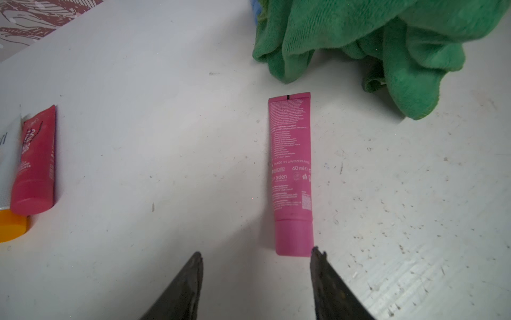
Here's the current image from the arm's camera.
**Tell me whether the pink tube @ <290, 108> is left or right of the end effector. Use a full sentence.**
To center on the pink tube @ <290, 108>, the arm must translate right.

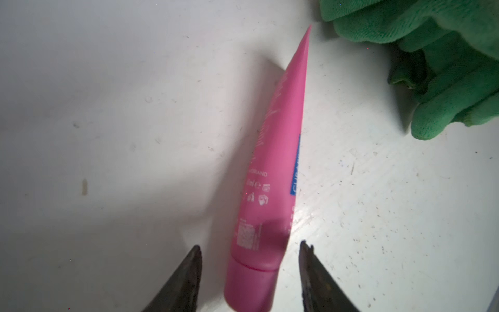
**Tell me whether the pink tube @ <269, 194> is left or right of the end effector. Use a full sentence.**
To center on the pink tube @ <269, 194>, the arm must translate right.

